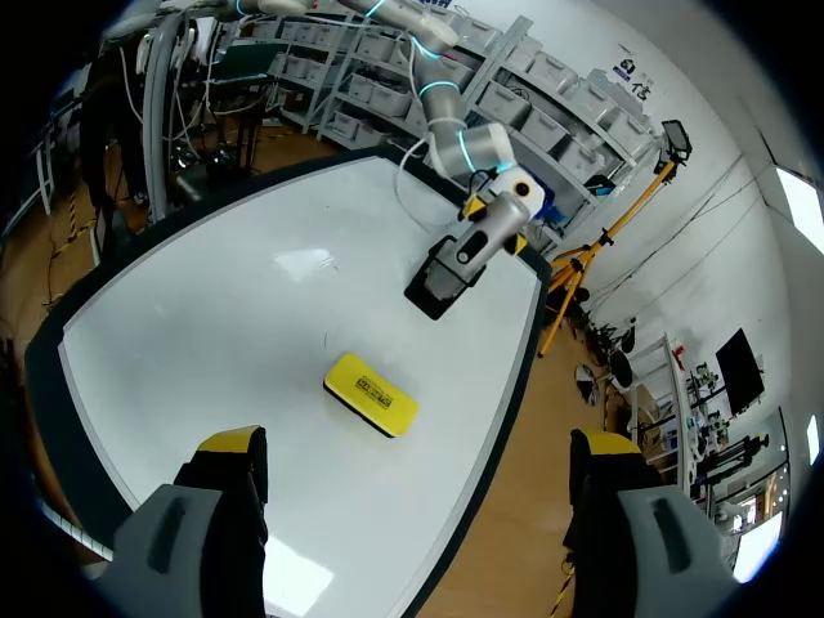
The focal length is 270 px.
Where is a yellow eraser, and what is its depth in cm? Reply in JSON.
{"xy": [388, 408], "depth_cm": 29.2}
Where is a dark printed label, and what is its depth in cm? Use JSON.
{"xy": [365, 385], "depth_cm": 29.5}
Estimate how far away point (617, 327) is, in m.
2.283
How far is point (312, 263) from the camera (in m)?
0.388
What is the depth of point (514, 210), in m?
0.293
